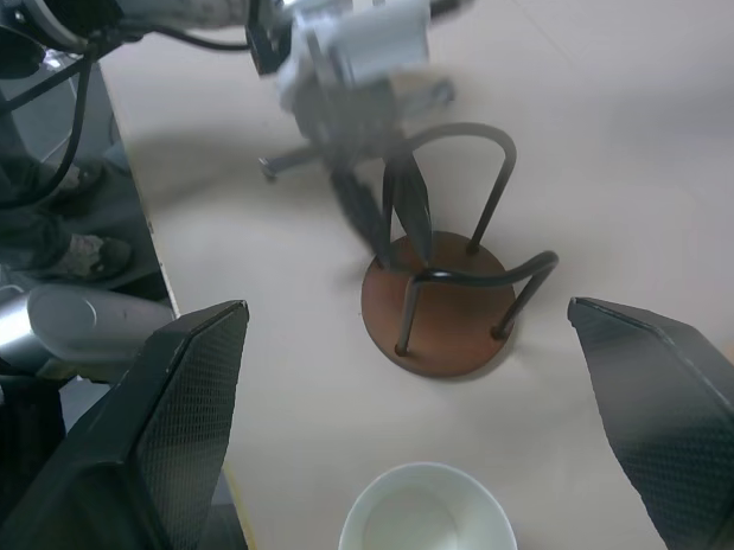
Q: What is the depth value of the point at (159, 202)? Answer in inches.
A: approximately 13.7 inches
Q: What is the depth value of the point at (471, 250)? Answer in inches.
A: approximately 13.0 inches
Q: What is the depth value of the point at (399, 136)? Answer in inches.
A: approximately 9.6 inches
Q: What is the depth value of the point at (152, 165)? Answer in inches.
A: approximately 14.3 inches
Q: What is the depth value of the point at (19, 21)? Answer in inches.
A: approximately 9.8 inches
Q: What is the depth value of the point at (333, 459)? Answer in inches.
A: approximately 11.0 inches
